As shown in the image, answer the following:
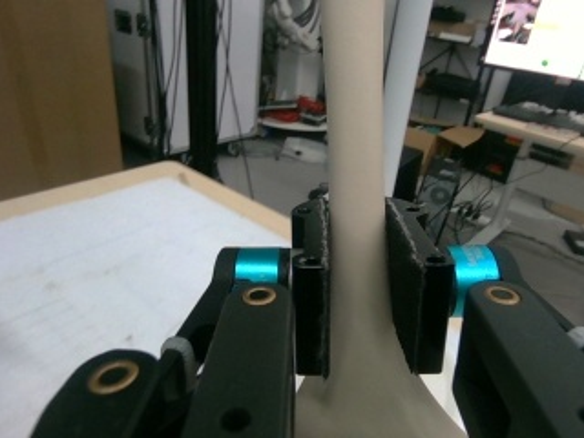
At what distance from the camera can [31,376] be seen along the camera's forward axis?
1.131ft

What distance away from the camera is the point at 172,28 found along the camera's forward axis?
4.871 feet

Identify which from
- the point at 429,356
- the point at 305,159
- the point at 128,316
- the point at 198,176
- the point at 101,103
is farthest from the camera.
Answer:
the point at 305,159

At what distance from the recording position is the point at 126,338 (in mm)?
389

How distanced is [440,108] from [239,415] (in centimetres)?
335.0

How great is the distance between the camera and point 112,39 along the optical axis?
218.6cm

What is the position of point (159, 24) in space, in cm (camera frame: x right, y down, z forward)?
(-47.4, -70.0, 144.7)

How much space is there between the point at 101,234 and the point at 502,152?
260.2cm

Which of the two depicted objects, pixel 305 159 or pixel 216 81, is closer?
pixel 216 81

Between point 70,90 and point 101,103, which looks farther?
point 101,103

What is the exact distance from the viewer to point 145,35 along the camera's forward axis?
1991mm

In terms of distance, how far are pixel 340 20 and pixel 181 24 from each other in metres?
1.59

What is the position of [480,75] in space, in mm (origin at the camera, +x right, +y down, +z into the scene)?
(1294, -982, 2635)

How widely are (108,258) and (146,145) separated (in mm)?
1987

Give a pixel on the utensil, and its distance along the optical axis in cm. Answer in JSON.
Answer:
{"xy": [356, 110], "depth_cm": 8.9}

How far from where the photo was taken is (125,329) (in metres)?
0.40

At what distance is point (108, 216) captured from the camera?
0.58 m

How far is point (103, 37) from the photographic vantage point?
68.39 inches
